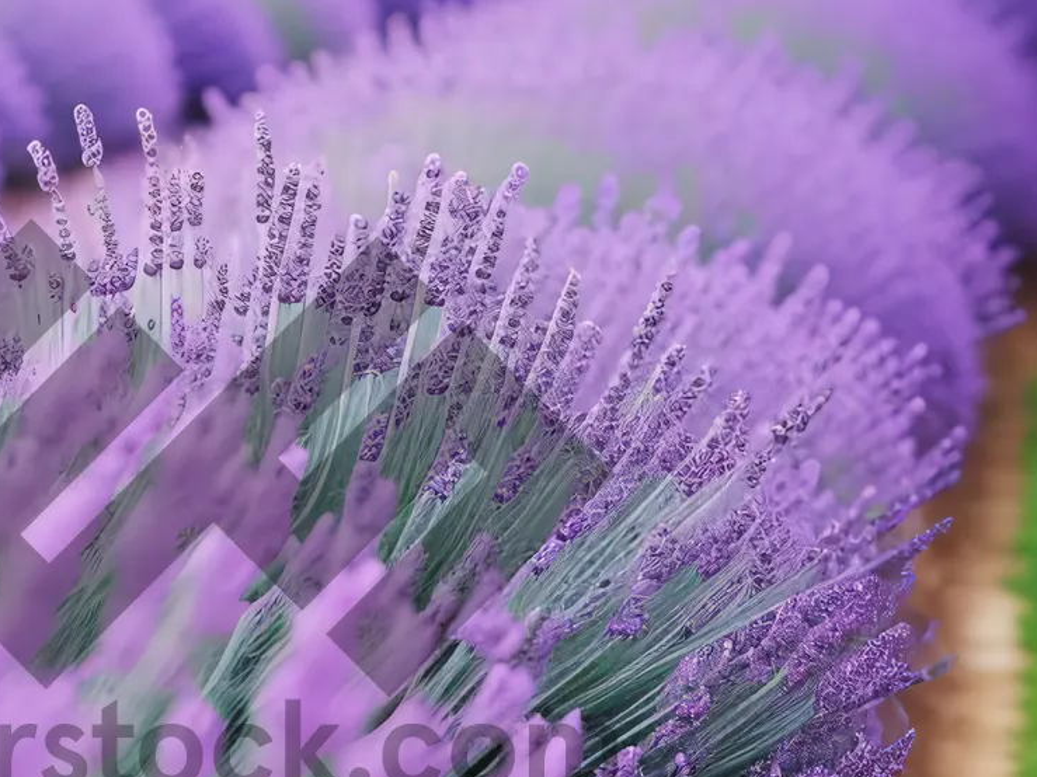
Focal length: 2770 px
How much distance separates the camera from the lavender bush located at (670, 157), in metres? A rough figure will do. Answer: Depth: 2.21 m.
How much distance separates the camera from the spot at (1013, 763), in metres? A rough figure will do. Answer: Depth: 2.01 m.
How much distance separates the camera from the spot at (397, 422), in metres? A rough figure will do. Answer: Depth: 1.51 m.
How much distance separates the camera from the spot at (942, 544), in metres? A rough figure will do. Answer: Depth: 2.38 m.
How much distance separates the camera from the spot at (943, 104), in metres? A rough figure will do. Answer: Depth: 2.94 m.
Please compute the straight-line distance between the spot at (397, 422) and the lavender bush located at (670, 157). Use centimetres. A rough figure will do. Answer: approx 79 cm
